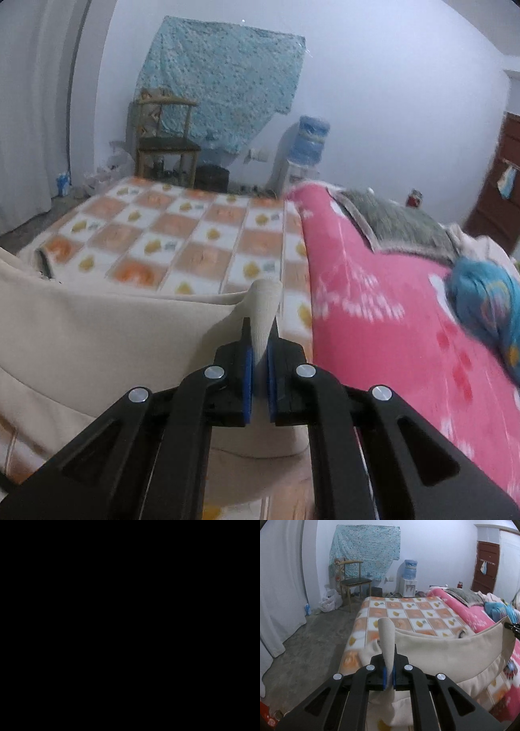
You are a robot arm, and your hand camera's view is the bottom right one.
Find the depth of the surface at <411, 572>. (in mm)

Estimated at 1768 millimetres.

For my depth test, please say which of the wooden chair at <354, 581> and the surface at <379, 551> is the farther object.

The surface at <379, 551> is the more distant one.

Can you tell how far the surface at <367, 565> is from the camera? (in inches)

Close to 67.0 inches.

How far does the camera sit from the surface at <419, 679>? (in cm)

It's about 6.5 centimetres away.

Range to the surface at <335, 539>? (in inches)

Maybe 48.6 inches.

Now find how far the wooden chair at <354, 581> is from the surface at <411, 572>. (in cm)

About 105.2 centimetres apart.

